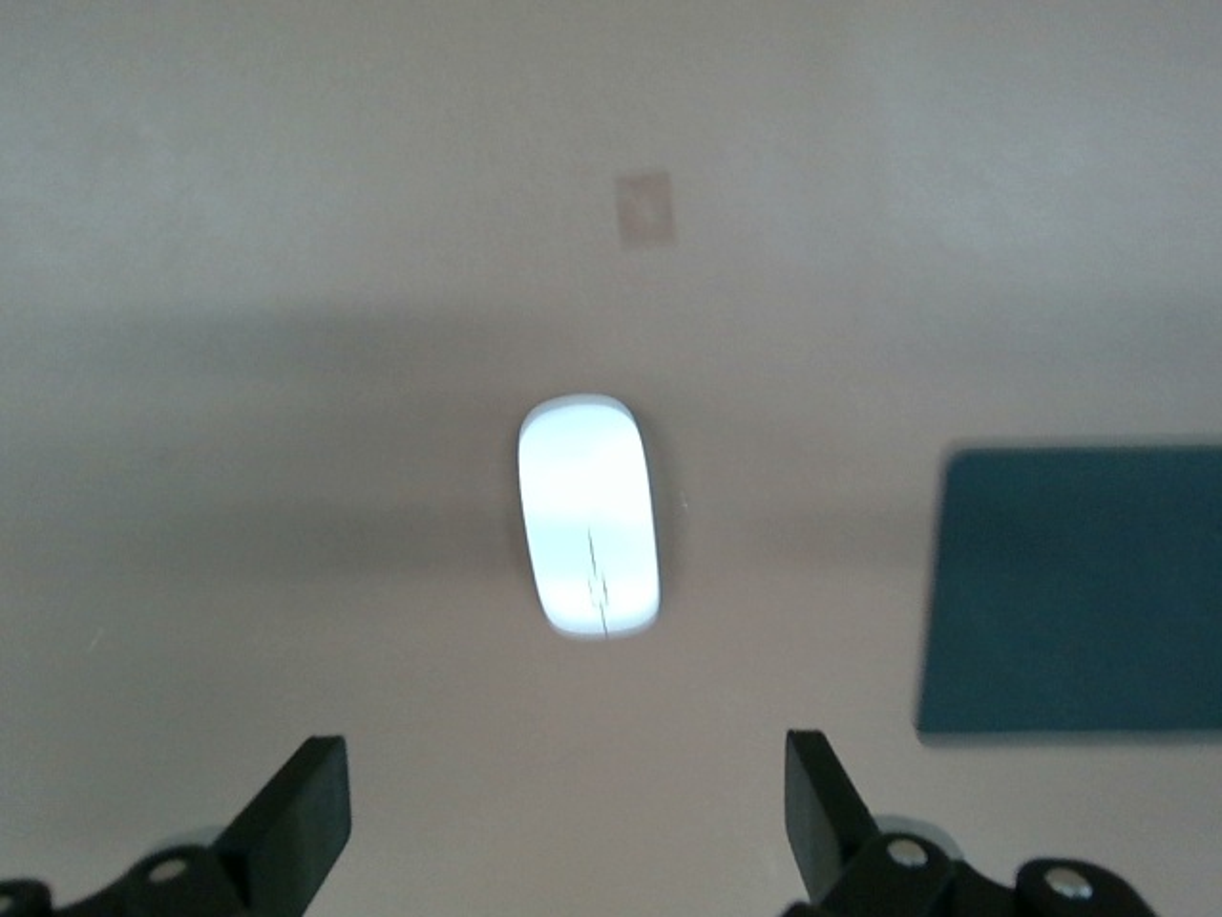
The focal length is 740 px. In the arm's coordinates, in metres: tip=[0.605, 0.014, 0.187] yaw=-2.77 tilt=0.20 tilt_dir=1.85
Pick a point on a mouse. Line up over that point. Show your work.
Mouse: at (583, 472)
Spot straight below the gripper: (600, 492)
Error right in the picture ≈ -0.007 m
Error up in the picture ≈ 0.009 m
Picture right, in the arm's axes = (cos(yaw), sin(yaw)) = (cos(-2.77), sin(-2.77)) = (-0.932, -0.363)
Picture up, in the arm's axes = (-sin(yaw), cos(yaw)) = (0.363, -0.932)
Move = error right × picture right + error up × picture up = -0.007 × (-0.932, -0.363) + 0.009 × (0.363, -0.932) = (0.010, -0.006) m
New position = tip + move = (0.605, 0.014) + (0.010, -0.006) = (0.615, 0.008) m
Distance to move = √(0.010² + (-0.006)²) = 0.012 m
Lined up to begin with (within 0.02 m)? 0.012 < 0.02, so yes
